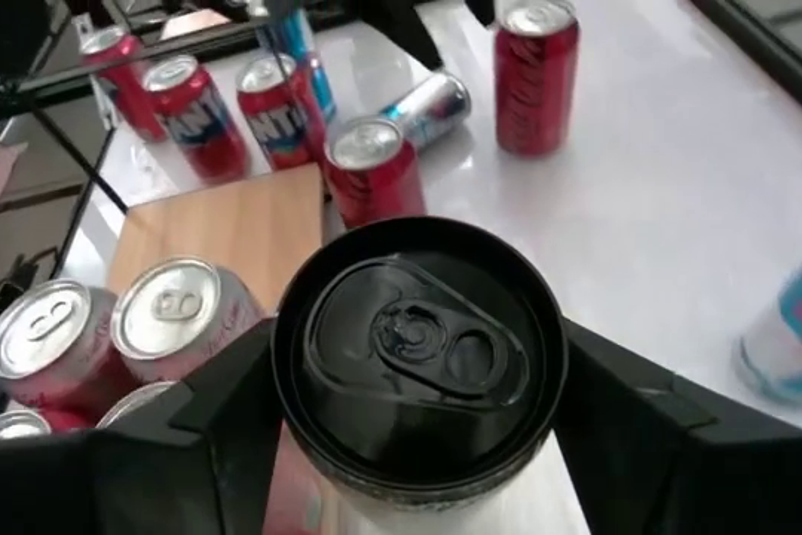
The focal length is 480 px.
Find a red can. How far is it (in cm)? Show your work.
Pixel: (538, 34)
Opposite edges: (495, 78), (574, 78)
Size in the image = 574 - 495 = 79 px
Physical size ≈ 6.1 cm
Depth = focal length × physical size / size in the image = 480 × 6.1 / 79 = 37.1 cm
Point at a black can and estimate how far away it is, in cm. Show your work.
Pixel: (419, 339)
Opposite edges: (278, 319), (555, 402)
Size in the image = √((555 - 278)² + (402 - 319)²) = 289 px
Physical size ≈ 5.5 cm
Depth = focal length × physical size / size in the image = 480 × 5.5 / 289 = 9.1 cm
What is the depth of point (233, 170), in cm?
50.8
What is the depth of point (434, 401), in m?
0.088
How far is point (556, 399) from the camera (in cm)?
8.5
